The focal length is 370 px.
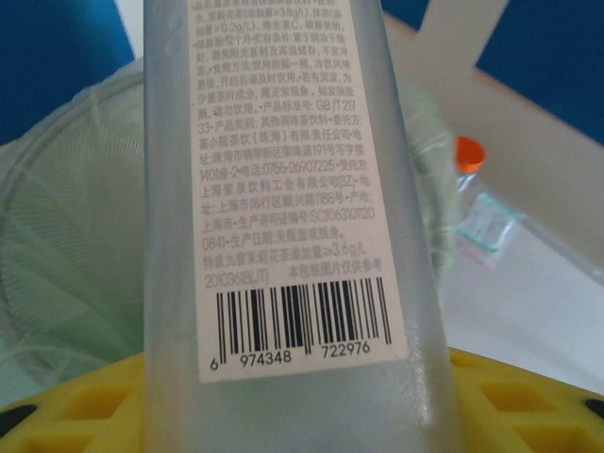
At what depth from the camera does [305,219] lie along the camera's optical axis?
0.067 m

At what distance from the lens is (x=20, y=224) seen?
0.704 ft

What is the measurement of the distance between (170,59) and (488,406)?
3.49 inches

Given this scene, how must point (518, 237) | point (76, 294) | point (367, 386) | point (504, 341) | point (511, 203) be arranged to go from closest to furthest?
point (367, 386) → point (76, 294) → point (504, 341) → point (518, 237) → point (511, 203)

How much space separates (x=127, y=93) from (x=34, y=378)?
19.9 centimetres

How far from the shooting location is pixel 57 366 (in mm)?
170

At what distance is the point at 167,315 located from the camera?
0.062 m

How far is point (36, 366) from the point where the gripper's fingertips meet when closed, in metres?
0.143

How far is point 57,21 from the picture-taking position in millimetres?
379

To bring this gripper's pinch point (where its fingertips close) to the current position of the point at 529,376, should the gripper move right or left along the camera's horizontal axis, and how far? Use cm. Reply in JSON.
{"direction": "right", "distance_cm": 4.3}

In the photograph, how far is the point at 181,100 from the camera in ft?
0.240

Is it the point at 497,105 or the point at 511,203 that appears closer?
the point at 497,105

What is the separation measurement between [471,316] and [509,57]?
36.7 centimetres

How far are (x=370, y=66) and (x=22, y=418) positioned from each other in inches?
3.63

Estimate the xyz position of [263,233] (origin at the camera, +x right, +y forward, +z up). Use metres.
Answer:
(-0.007, 0.066, -0.001)

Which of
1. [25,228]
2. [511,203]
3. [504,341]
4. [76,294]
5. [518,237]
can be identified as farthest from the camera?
[511,203]

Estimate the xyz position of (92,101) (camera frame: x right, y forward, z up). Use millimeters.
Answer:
(-147, 257, 87)

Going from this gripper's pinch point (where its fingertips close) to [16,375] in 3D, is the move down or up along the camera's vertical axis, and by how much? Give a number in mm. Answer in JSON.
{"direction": "down", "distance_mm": 30}

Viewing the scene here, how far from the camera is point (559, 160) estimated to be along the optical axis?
1.779 ft

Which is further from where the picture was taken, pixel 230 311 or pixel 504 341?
pixel 504 341

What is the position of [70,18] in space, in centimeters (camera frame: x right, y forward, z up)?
(-24.3, 38.5, 21.8)

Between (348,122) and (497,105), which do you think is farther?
(497,105)

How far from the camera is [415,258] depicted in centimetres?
6.9

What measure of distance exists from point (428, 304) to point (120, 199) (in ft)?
0.939

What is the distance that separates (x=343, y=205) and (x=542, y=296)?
0.556 metres

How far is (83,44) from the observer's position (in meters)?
0.411

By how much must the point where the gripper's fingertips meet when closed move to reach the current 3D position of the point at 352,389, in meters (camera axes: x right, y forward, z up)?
(0.006, -0.035, 0.009)
